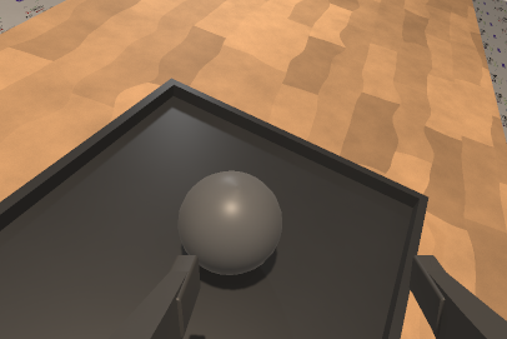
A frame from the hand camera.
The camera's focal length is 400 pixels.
With 200 mm more along my pointing direction, would I still be short of the tray seen at 114,247?
No.
how much left or right till im lined up with the ball seen at 230,223
Report lengths in mm. Count right as positive.
-39
Determine if the end effector, advanced 100 mm along its pointing direction, would still be short of the ball seen at 230,223.
No.
In which lateral direction, left or right, does the tray seen at 114,247 sit relative to the gripper?
left
Align with the surface at 21,259: left or right?
left
